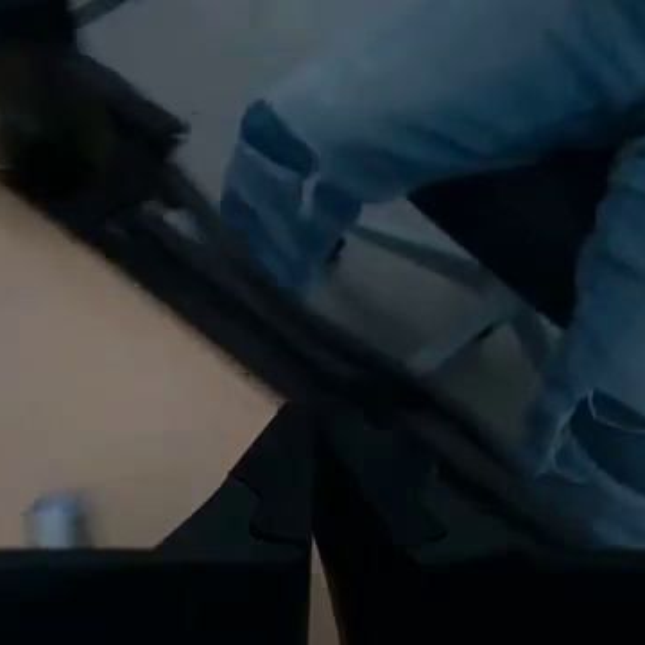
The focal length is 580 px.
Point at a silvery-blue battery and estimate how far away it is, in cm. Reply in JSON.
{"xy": [56, 513], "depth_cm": 11.1}
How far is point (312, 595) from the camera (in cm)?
10.8
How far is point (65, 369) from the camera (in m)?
0.128
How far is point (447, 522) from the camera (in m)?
0.062
